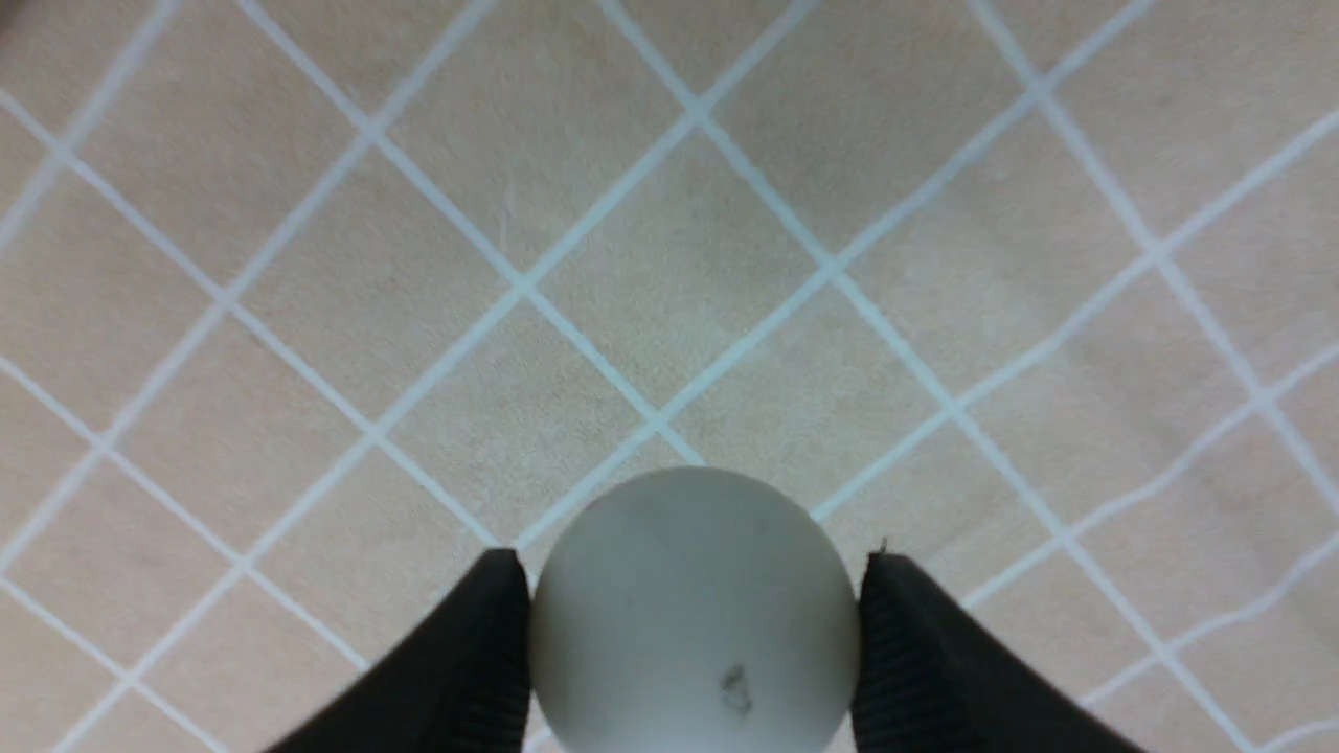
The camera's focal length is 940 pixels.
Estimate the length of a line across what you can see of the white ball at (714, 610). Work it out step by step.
Real size ≈ 3.6 cm
Endpoints: (532, 610), (856, 610)
Apparent size = 856 − 532 = 324 px
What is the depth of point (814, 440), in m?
0.191
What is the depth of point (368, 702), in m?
0.082
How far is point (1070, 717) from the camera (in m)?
0.079
